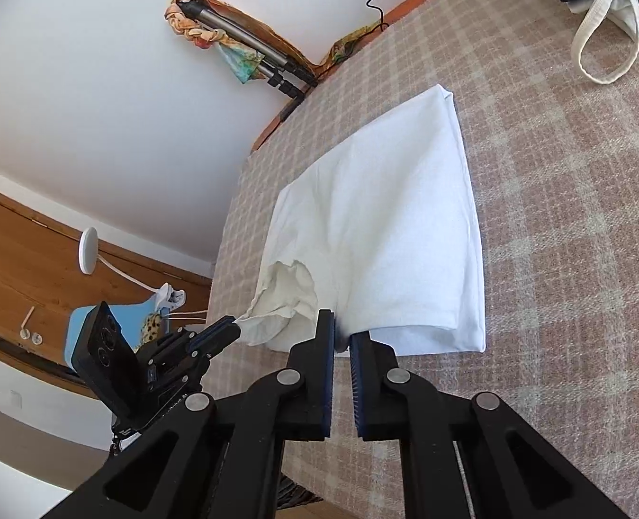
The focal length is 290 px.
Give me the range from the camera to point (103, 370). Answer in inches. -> Somewhere near 7.1 in.
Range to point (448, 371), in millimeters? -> Roughly 146 mm.
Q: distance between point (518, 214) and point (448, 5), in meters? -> 0.308 m
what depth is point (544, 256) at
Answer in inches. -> It's roughly 4.7 in from the lens.
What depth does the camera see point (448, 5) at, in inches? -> Roughly 9.1 in from the viewpoint.
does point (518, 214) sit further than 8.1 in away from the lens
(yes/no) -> No
